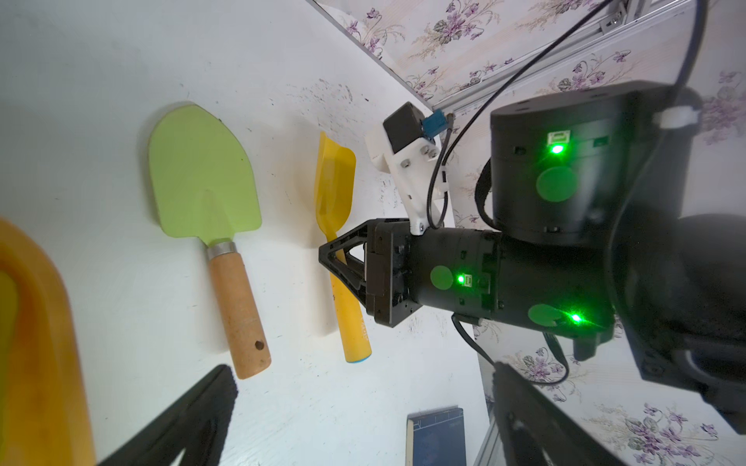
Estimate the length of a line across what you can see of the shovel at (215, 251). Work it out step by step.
True span: about 19.2 cm
Edge pixels: (188, 105), (240, 378)
Span in the image = sqrt((240 - 188)^2 + (378 - 105)^2) = 278 px
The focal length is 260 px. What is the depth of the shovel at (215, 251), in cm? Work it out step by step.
Distance from the camera = focal length * true span / span in the image = 260 * 19.2 / 278 = 18.0 cm
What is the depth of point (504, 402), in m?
0.090
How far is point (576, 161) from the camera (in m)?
0.102
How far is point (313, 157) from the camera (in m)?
0.302
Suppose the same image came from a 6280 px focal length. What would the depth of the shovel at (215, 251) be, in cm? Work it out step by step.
Distance from the camera = focal length * true span / span in the image = 6280 * 19.2 / 278 = 433.7 cm
